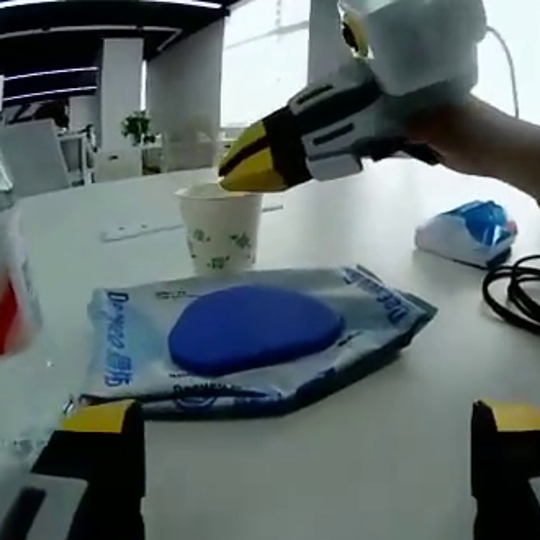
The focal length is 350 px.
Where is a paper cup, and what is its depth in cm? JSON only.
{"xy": [221, 231], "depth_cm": 25.9}
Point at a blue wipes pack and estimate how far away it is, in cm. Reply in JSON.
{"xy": [249, 337], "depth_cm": 20.0}
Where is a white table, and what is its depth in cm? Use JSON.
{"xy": [339, 517], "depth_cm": 10.5}
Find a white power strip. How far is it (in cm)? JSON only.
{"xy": [143, 228], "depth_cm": 44.3}
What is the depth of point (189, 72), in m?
4.796
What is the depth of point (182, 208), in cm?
26.0
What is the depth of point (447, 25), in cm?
13.7
